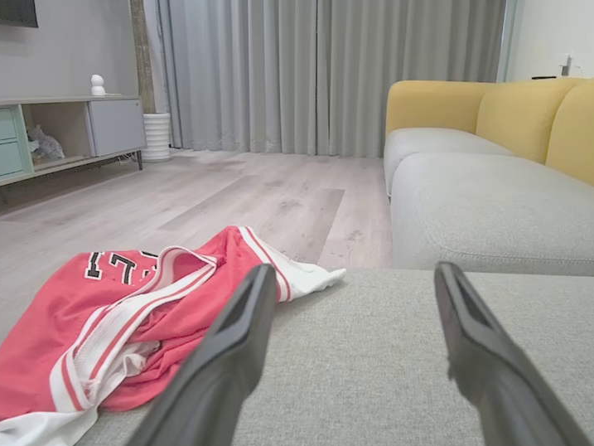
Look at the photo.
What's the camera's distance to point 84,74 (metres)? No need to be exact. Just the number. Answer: 2.9
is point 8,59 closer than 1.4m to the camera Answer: no
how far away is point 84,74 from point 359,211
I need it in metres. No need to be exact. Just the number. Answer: 2.2
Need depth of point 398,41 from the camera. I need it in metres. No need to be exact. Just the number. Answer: 3.4
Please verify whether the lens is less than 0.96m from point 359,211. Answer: no
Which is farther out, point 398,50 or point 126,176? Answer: point 398,50
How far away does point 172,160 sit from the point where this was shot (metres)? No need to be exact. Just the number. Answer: 3.4
